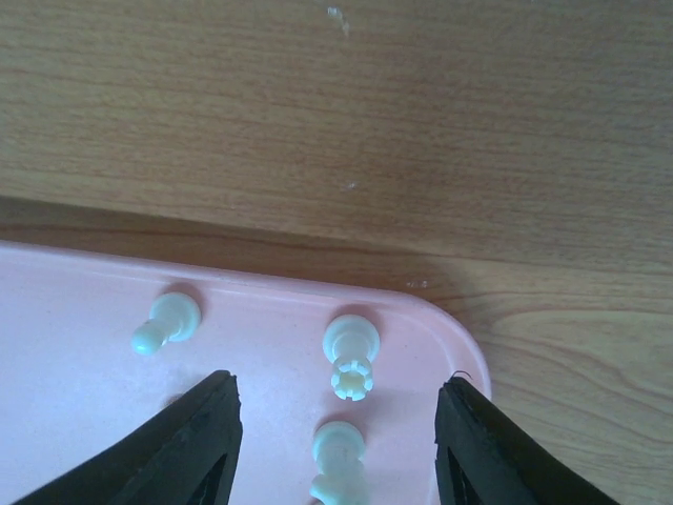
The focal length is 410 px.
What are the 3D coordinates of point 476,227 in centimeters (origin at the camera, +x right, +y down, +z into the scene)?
(4.3, -0.7, 12.7)

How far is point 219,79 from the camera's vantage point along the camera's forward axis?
11.9cm

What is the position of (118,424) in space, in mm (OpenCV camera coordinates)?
(-77, 60, 143)

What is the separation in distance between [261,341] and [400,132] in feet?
0.258

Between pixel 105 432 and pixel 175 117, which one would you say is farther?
pixel 105 432

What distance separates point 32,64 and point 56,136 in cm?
2.1

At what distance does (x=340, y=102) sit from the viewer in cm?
12.0

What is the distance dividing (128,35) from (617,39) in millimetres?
139

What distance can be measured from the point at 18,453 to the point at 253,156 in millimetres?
136

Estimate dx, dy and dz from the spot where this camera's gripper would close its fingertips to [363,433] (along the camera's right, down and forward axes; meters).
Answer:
(0.008, 0.029, 0.046)

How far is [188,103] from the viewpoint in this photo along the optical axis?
0.121m

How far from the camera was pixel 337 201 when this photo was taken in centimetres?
12.6

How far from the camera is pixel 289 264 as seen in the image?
131 millimetres

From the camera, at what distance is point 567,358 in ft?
0.446

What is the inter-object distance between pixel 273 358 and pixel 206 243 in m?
0.043

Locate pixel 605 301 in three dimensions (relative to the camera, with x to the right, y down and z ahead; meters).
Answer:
(0.086, 0.016, 0.131)

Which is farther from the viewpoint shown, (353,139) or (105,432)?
(105,432)

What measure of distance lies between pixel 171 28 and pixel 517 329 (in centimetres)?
14.0

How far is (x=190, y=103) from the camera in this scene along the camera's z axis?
0.121 metres

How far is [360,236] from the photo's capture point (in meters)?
0.129

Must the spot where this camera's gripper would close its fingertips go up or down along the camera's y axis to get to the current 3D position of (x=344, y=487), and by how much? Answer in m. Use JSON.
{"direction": "down", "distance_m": 0.035}

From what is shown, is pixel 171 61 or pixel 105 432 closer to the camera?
pixel 171 61

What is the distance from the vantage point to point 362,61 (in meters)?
0.117

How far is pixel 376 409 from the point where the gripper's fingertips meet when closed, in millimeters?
49

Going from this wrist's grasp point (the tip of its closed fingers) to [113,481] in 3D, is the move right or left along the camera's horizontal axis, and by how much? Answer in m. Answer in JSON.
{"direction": "left", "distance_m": 0.029}
